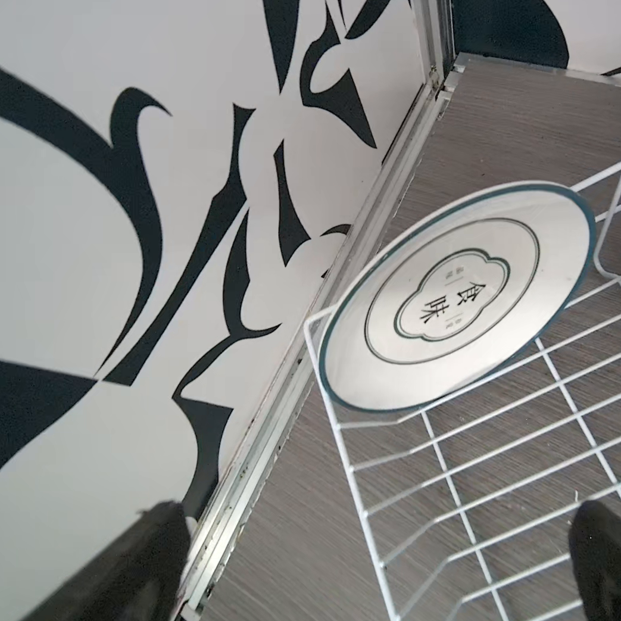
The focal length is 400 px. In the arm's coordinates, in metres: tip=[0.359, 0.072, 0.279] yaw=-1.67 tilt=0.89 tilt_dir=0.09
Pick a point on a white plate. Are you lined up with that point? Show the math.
White plate: at (472, 281)
Where the gripper would land, going straight down: (444, 494)
Gap right in the picture ≈ 0.036 m
Gap up in the picture ≈ 0.122 m
Picture right, in the arm's axes = (cos(yaw), sin(yaw)) = (cos(-1.67), sin(-1.67)) = (-0.099, -0.995)
Picture up, in the arm's axes = (-sin(yaw), cos(yaw)) = (0.995, -0.099)
Move = gap right × picture right + gap up × picture up = 0.036 × (-0.099, -0.995) + 0.122 × (0.995, -0.099) = (0.118, -0.048) m
Target = tip + move = (0.359, 0.072) + (0.118, -0.048) = (0.477, 0.024) m
Length of the move = √(0.118² + (-0.048)²) = 0.127 m
Lined up (within 0.02 m)? 0.127 ≥ 0.02, so no
